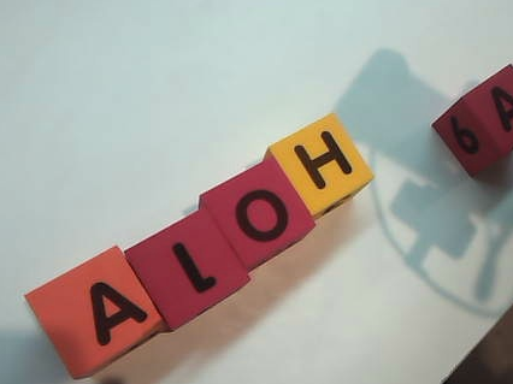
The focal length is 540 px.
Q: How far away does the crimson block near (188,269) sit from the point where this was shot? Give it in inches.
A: 11.9 in
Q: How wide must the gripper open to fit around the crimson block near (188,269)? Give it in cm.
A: 5.0 cm
